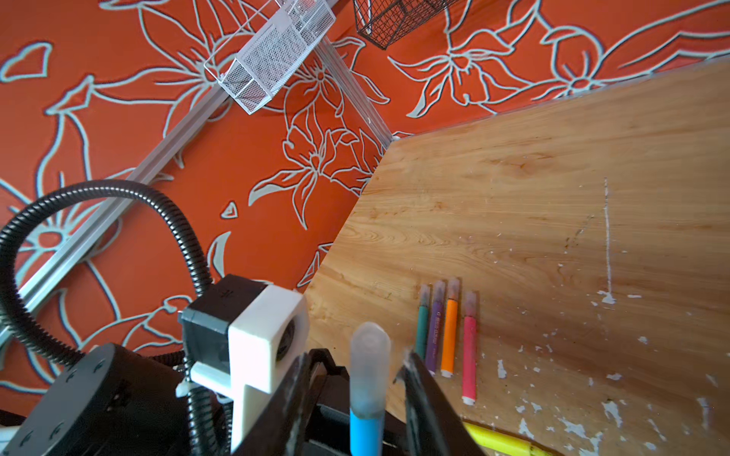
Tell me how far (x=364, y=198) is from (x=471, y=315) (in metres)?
0.458

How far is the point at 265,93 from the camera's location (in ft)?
1.697

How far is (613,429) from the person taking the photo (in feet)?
0.768

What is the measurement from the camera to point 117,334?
0.489 m

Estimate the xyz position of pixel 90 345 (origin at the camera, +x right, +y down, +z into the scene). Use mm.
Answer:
(-486, 214, 467)

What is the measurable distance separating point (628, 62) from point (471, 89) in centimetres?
25.9

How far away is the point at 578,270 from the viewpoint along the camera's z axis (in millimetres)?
320

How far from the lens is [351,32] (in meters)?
0.652

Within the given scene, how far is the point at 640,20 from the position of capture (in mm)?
387

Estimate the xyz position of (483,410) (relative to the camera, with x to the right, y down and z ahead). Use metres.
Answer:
(0.149, 0.210, 0.301)

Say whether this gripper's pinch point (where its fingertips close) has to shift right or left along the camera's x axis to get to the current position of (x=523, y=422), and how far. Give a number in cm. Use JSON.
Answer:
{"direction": "right", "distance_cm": 18.1}

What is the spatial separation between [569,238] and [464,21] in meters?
0.433

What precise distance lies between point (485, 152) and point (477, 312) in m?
0.328

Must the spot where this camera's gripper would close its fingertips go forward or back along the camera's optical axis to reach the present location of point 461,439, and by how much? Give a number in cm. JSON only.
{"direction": "back", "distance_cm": 3.6}

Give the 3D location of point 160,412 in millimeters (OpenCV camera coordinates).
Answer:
(-112, 103, 146)

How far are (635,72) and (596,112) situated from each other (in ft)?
0.313

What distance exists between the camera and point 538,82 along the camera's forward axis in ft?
1.703

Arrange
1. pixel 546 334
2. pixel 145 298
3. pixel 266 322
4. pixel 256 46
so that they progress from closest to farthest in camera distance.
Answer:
pixel 266 322 → pixel 546 334 → pixel 256 46 → pixel 145 298

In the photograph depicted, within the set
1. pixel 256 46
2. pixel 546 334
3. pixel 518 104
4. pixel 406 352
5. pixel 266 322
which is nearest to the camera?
pixel 266 322

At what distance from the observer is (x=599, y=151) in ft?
1.274

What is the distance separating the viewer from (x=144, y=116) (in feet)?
1.626

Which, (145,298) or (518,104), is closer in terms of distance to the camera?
(145,298)

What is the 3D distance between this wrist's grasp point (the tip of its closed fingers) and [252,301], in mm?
53

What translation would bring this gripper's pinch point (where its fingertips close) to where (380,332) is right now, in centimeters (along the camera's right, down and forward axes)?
(1.1, -0.8, 0.9)

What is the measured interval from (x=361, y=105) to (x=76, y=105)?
2.083 ft

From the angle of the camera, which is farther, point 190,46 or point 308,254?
point 308,254

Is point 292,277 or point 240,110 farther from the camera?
point 292,277
